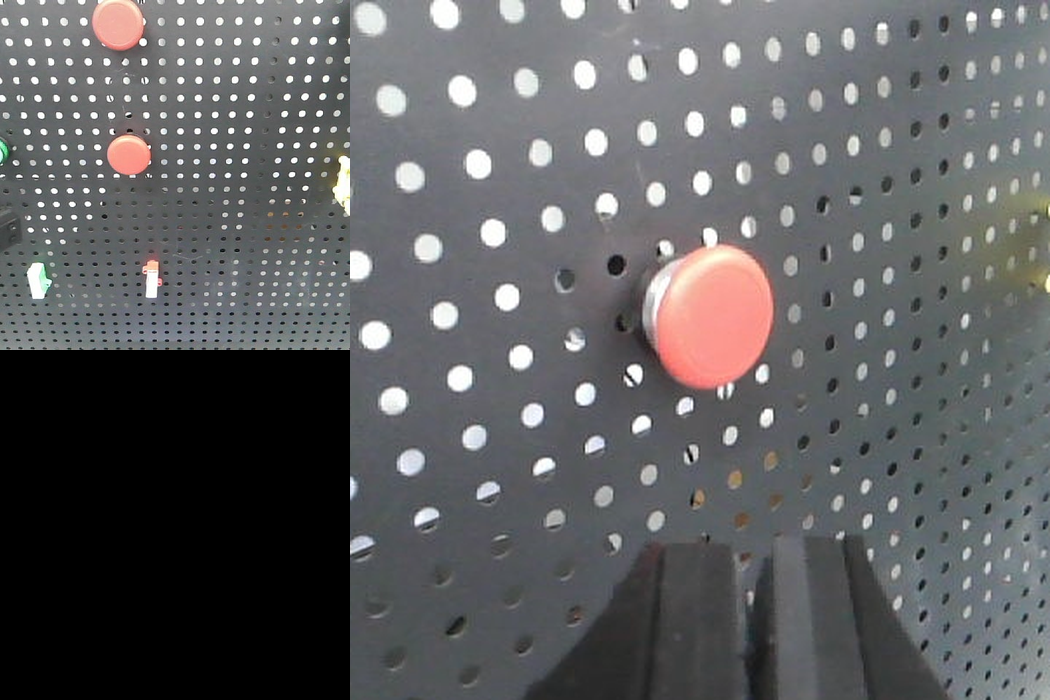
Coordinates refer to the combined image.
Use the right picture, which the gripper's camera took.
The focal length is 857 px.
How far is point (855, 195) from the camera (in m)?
0.290
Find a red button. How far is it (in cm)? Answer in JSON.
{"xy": [712, 315], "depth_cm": 22.7}
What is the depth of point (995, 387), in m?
0.373
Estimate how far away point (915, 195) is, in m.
0.308
